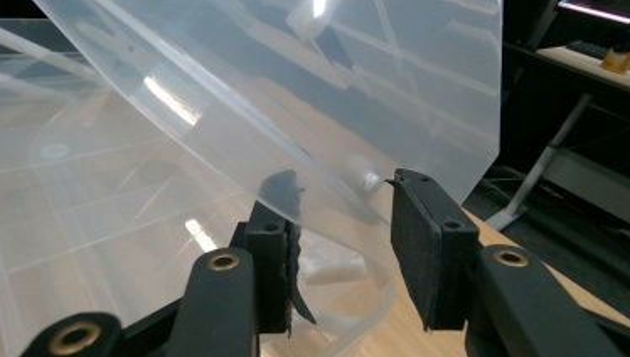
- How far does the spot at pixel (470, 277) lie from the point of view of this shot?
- 75 mm.
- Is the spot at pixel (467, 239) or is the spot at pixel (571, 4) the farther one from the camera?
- The spot at pixel (571, 4).
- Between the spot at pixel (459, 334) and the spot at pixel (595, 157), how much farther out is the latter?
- 1226 mm.
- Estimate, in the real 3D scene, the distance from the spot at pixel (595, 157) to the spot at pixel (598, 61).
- 630 mm.
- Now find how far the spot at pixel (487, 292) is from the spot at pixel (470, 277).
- 8 mm.
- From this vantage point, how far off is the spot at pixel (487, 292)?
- 67 mm.
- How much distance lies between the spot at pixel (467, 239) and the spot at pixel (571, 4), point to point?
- 1540 mm.
